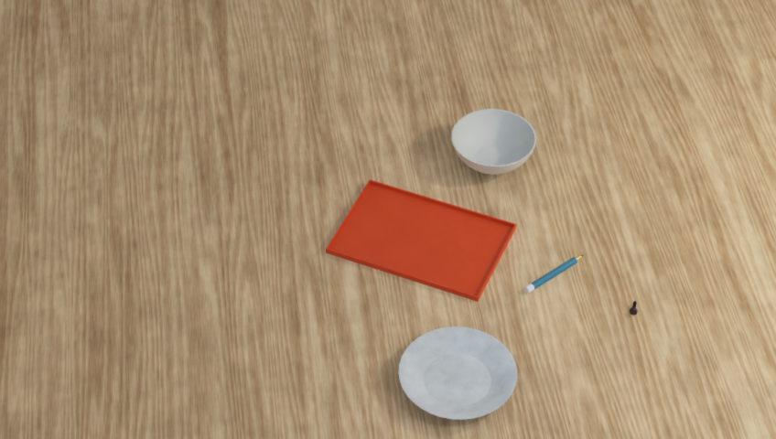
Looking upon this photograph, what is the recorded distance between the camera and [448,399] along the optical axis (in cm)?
262.5

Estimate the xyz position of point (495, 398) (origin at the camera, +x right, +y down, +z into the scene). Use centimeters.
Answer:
(18.2, 30.3, 261.5)

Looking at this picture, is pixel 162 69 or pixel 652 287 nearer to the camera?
pixel 652 287

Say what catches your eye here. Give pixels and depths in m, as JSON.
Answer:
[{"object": "bowl", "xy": [493, 140], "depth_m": 3.073}, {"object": "plate", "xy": [458, 372], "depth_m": 2.665}]

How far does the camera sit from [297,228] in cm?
291.1

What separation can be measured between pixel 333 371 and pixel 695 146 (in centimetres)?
90.9

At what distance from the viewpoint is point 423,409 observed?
2.584 metres

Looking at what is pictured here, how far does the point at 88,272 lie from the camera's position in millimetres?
2831

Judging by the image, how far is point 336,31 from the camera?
332.3 centimetres

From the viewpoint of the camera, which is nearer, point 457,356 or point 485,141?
point 457,356

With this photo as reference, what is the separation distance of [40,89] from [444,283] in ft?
3.219

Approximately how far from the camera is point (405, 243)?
2880mm

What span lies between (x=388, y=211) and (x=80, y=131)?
659 mm

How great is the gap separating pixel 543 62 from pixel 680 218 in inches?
20.14

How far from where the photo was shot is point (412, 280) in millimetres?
2818

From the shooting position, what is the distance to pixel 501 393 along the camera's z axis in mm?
2619

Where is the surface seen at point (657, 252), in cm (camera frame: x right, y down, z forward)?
(50.1, 6.2, 287.0)
